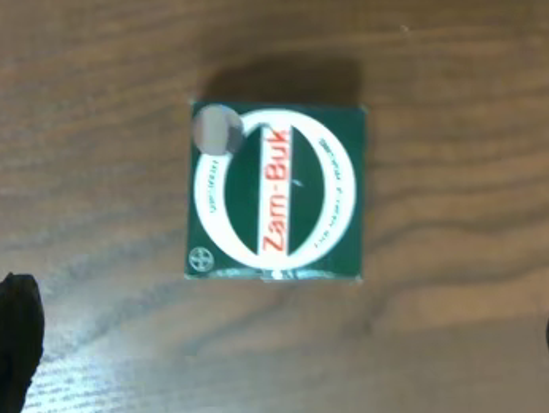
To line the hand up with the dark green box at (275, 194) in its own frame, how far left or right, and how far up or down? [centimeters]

In the tool frame, pointing the fingers straight at the dark green box at (275, 194) calls for a shift of 0.7 cm to the left and 2.3 cm down.

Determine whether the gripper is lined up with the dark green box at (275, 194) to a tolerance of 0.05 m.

yep

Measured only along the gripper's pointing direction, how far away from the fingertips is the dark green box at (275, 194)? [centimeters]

The dark green box at (275, 194) is 8.2 cm ahead.

